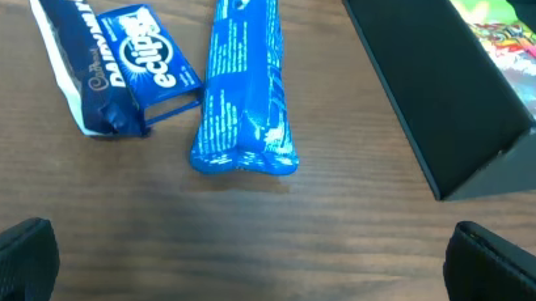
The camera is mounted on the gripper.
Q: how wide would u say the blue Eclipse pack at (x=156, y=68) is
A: 1.5 in.
